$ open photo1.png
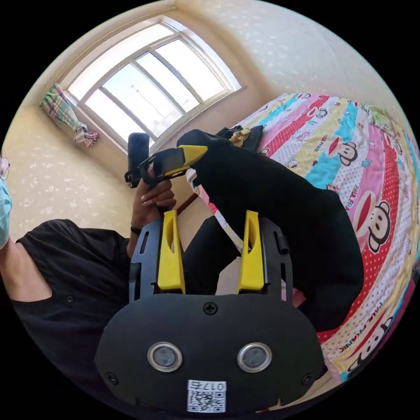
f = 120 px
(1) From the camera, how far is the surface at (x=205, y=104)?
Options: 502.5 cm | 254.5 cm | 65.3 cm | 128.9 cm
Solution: 128.9 cm
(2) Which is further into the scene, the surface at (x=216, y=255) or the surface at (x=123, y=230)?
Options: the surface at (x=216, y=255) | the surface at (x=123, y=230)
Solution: the surface at (x=123, y=230)
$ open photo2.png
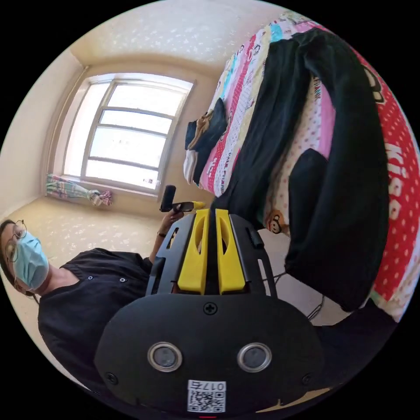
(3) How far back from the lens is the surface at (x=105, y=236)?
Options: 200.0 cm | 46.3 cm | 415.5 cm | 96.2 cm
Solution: 96.2 cm
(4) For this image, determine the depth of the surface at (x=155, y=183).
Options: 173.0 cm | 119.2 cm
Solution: 173.0 cm
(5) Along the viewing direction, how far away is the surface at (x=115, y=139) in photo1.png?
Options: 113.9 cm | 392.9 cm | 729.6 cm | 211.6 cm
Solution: 113.9 cm
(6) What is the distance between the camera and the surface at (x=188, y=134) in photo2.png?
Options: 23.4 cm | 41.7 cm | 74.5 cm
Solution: 74.5 cm
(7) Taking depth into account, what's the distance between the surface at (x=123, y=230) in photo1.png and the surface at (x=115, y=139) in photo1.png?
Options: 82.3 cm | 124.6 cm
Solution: 124.6 cm
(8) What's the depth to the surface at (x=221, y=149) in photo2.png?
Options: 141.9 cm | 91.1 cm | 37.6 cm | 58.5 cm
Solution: 58.5 cm
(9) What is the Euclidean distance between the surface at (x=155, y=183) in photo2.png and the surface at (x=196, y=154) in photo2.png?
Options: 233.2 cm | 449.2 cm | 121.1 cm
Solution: 121.1 cm
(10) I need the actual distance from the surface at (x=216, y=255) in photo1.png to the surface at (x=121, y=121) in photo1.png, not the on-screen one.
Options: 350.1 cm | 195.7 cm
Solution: 195.7 cm
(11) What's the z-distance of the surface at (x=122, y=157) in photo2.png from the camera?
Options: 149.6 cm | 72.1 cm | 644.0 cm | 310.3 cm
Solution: 149.6 cm
